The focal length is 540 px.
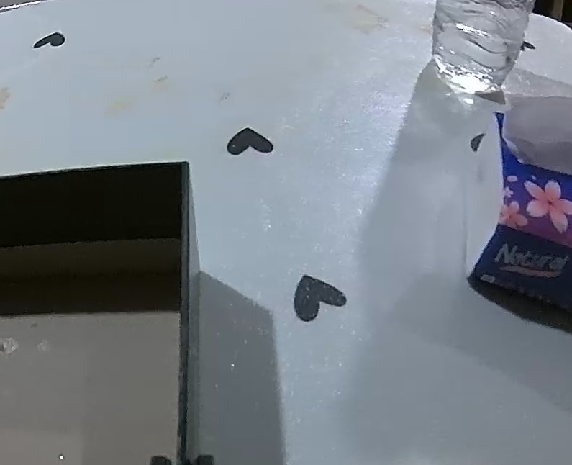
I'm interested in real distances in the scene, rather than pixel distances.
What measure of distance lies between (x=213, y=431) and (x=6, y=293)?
0.124 metres

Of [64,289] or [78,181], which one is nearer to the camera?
[78,181]

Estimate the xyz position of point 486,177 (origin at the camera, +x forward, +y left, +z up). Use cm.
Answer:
(26.7, -10.5, 3.2)

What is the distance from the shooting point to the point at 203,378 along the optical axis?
0.716 feet

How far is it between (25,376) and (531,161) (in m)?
0.256

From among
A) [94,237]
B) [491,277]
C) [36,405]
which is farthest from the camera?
[491,277]

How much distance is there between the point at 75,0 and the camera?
1.519 ft

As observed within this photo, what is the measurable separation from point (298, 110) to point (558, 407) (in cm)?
23.4

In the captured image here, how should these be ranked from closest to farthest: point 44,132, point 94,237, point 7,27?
point 94,237, point 44,132, point 7,27

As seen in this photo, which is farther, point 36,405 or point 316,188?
point 316,188

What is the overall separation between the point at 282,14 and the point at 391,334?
314mm

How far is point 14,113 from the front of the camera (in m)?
0.340

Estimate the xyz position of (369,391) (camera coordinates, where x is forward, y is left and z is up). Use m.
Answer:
(0.220, -0.037, -0.066)

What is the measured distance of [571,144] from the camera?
8.99 inches

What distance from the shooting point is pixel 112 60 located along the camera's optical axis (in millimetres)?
384

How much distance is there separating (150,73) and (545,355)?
0.312 metres

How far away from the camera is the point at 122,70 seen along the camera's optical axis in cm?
37.4

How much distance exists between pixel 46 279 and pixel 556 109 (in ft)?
0.838

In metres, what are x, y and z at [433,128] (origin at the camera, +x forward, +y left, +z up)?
(0.346, -0.099, 0.071)

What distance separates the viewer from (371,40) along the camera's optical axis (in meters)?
0.421

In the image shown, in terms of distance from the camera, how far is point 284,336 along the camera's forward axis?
0.772 ft

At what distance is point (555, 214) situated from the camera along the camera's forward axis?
0.223 m

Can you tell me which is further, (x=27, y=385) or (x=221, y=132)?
(x=221, y=132)
